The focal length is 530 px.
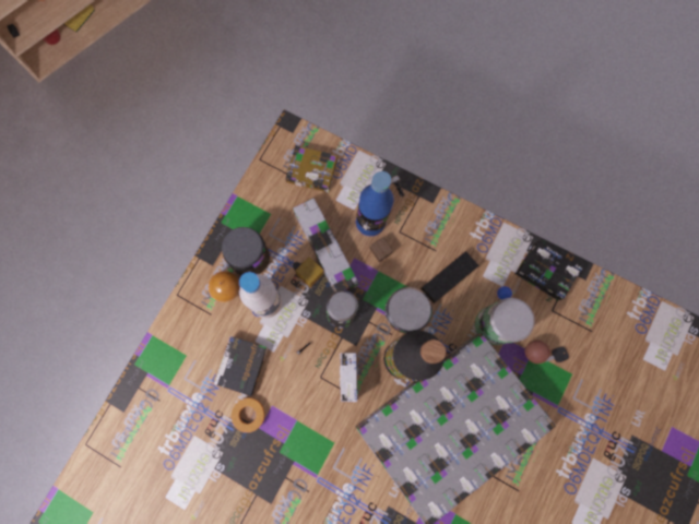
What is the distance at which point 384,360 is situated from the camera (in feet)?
3.253

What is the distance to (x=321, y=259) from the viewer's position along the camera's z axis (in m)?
1.012

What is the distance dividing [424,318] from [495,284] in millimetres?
164

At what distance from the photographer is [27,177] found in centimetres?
178.9

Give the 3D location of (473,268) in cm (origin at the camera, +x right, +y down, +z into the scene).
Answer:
(23.4, 1.2, 103.7)

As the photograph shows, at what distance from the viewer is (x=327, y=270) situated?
1007 millimetres

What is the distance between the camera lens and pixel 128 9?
1931 millimetres

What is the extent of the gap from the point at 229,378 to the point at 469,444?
436 mm

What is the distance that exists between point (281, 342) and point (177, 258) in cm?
87.3

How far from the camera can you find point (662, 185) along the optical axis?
73.19 inches

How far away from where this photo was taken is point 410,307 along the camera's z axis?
100.3cm

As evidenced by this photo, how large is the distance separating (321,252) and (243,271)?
0.502 feet

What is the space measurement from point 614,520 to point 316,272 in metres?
0.678

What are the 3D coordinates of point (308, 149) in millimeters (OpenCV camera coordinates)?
(-83, -227, 1072)

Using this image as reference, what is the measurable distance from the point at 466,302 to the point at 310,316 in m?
0.300

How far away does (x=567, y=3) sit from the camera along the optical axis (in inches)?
78.61

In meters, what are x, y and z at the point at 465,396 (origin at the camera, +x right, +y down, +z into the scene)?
(0.201, 0.234, 0.946)

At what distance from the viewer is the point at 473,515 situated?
964mm

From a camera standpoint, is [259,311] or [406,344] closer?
[406,344]

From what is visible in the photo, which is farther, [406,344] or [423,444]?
[423,444]
